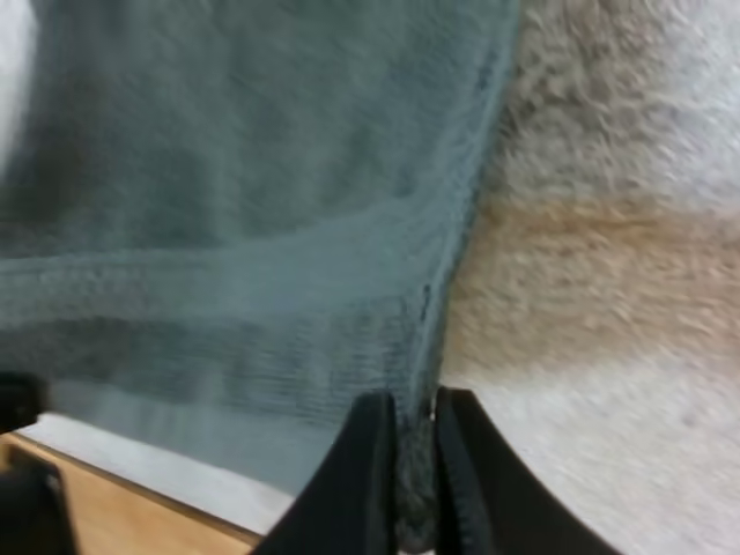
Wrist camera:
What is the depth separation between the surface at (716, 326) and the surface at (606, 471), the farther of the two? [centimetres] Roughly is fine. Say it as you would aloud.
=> three centimetres
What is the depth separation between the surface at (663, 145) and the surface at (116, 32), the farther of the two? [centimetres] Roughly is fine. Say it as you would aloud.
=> eleven centimetres
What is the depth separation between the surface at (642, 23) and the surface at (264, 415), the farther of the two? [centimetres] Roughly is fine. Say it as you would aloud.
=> twelve centimetres
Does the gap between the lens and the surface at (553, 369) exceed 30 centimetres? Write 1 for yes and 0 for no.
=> 0
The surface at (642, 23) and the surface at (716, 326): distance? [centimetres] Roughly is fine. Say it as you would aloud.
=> seven centimetres
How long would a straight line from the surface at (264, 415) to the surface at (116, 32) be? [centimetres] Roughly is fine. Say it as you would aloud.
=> sixteen centimetres
